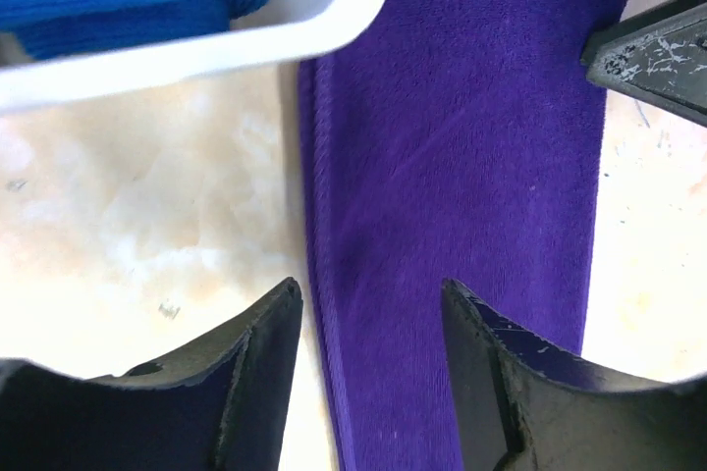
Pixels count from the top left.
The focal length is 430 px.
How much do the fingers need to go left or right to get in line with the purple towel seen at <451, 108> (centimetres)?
Right by 3.2 cm
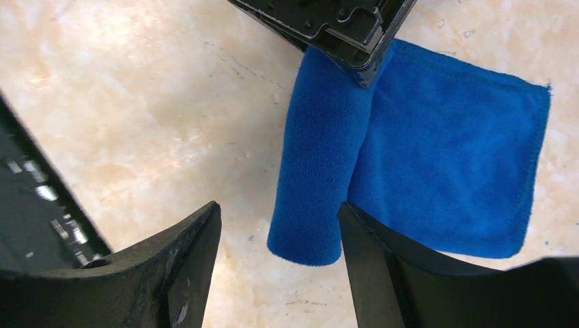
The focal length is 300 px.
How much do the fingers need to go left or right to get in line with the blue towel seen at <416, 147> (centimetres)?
Right by 9.7 cm
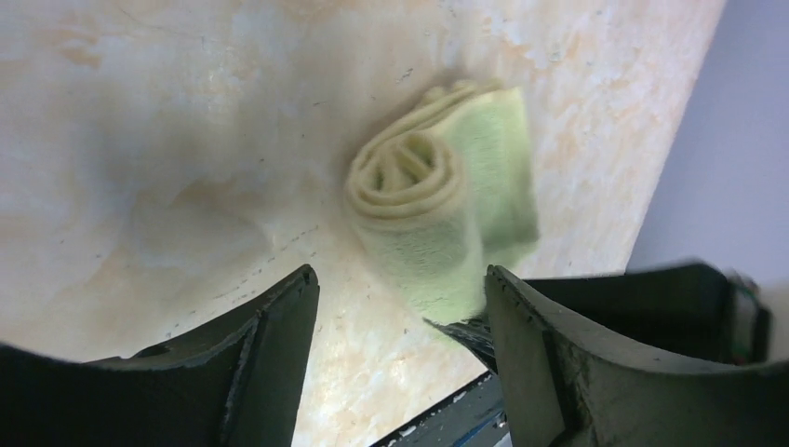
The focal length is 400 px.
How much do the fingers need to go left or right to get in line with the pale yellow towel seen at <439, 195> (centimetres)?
Right by 1.4 cm
